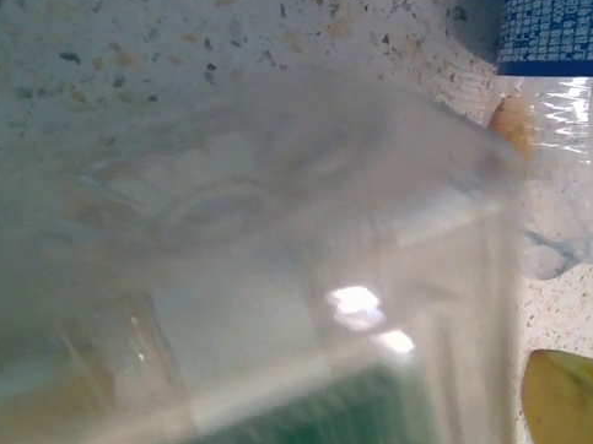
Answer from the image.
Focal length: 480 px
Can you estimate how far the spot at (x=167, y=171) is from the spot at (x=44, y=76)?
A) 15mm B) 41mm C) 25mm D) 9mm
C
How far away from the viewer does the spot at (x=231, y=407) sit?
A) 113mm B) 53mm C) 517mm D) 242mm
A
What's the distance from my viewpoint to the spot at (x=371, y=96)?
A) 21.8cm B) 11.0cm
B
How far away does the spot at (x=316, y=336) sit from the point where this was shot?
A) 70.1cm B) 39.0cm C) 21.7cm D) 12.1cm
D
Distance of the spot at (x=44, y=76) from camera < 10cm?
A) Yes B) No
A
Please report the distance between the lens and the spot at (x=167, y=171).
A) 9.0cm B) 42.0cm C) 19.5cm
A
